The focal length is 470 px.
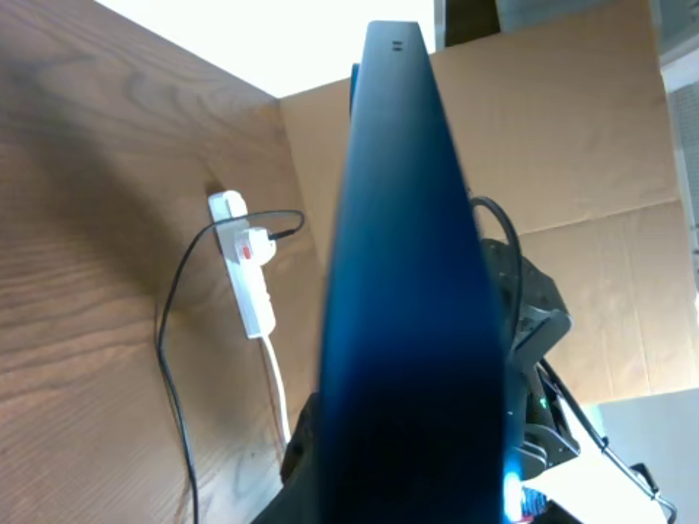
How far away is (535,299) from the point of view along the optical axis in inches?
10.32

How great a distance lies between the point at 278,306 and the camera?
808 millimetres

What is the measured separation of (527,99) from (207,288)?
71.1cm

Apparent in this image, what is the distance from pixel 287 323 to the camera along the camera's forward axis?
82.6 cm

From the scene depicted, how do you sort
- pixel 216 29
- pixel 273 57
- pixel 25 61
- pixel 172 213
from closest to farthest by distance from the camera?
pixel 25 61
pixel 172 213
pixel 216 29
pixel 273 57

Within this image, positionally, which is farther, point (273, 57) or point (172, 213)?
point (273, 57)

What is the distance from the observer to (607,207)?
0.920 metres

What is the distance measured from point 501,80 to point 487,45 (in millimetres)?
74

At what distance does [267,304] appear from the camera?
70.4cm

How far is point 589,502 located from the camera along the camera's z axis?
340mm

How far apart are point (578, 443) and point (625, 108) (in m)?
0.788

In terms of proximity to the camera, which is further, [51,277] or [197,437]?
[197,437]

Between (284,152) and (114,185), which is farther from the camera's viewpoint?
(284,152)

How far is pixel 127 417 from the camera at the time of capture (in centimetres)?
42.9

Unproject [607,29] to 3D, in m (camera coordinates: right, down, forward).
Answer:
(0.496, -0.446, 0.864)

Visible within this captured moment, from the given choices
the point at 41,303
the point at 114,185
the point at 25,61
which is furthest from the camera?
the point at 114,185

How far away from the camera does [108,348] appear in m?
0.424

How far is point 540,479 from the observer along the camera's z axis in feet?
1.053

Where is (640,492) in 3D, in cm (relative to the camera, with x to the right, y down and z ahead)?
(24.0, 19.1, 36.9)

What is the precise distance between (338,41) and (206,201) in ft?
1.212

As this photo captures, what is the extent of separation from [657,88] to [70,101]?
96.3cm

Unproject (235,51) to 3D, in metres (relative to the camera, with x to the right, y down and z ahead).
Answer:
(-0.175, -0.326, 0.745)

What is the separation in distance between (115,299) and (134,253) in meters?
0.057
